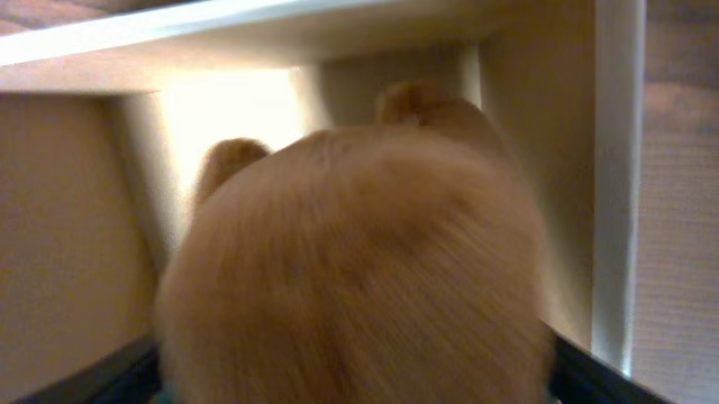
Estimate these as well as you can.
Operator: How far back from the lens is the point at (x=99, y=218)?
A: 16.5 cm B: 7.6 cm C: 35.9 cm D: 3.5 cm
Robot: A
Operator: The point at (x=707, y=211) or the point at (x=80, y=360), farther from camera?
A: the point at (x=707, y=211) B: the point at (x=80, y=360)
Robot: A
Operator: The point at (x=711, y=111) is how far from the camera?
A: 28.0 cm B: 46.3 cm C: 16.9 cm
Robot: C
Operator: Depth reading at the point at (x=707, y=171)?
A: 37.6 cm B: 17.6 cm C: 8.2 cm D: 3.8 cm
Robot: B
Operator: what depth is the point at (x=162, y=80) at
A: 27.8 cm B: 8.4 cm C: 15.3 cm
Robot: C
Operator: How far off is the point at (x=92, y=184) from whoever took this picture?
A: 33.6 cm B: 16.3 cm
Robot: B
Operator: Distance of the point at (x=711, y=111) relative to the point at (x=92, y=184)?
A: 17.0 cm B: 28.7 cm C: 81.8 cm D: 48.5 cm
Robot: B
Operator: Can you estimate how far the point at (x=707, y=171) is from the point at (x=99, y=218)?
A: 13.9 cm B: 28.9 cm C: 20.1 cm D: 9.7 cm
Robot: B
